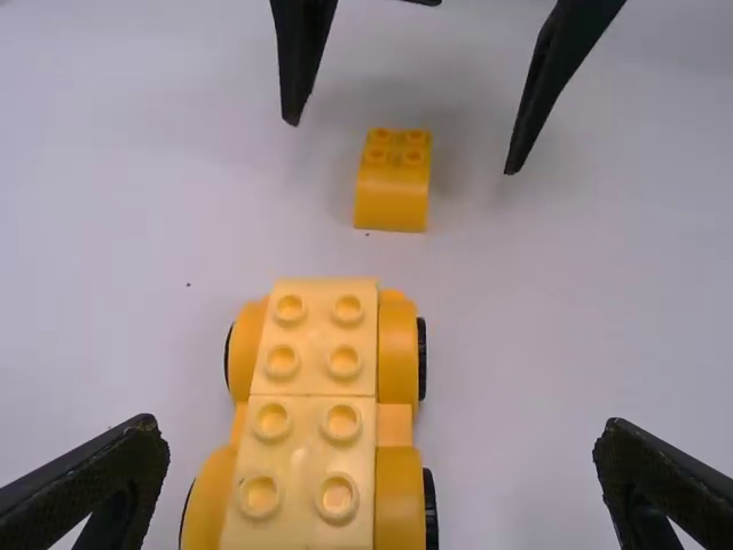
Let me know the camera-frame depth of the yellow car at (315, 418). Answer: 4.3 inches
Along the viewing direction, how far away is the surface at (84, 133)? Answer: 10.1 inches
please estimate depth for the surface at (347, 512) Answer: 3.7 inches
